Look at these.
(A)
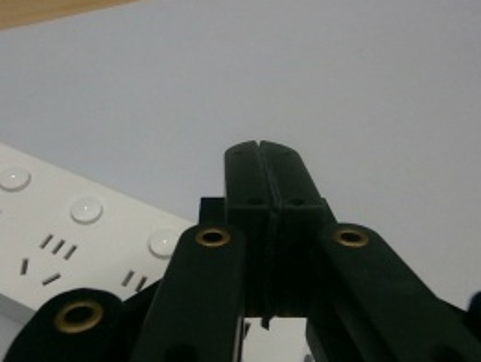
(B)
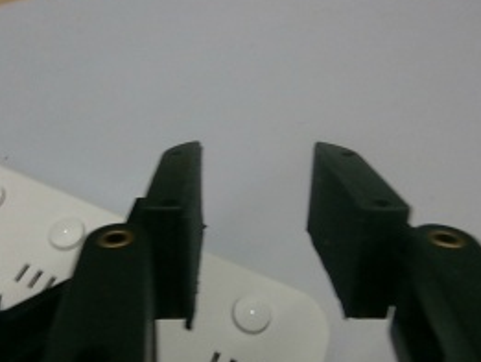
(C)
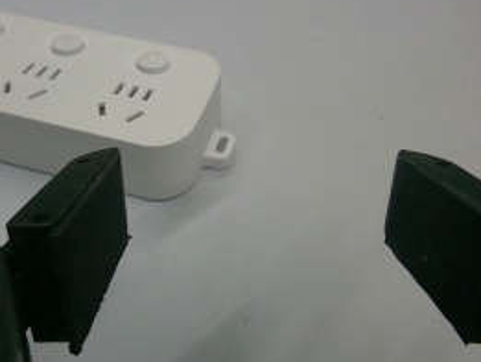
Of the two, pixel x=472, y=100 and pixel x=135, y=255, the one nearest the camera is pixel x=135, y=255.
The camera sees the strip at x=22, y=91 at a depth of 16.2 centimetres.
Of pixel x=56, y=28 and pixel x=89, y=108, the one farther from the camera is pixel x=56, y=28.
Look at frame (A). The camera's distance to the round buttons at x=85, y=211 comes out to 18.8 centimetres.
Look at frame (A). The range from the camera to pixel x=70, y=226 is 18.4 centimetres.
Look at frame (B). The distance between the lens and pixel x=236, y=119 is 25.6 centimetres.
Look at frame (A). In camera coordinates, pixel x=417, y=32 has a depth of 41.7 centimetres.
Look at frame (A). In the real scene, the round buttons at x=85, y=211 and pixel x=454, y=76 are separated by 34.1 centimetres, point to point.
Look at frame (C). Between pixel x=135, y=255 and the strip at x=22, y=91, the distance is 8.2 centimetres.
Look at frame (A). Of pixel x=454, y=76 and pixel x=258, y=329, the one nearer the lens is pixel x=258, y=329.
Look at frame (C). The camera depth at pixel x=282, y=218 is 16.7 centimetres.
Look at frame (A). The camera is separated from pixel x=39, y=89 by 29.2 centimetres.
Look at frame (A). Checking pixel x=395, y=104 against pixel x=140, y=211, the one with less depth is pixel x=140, y=211.
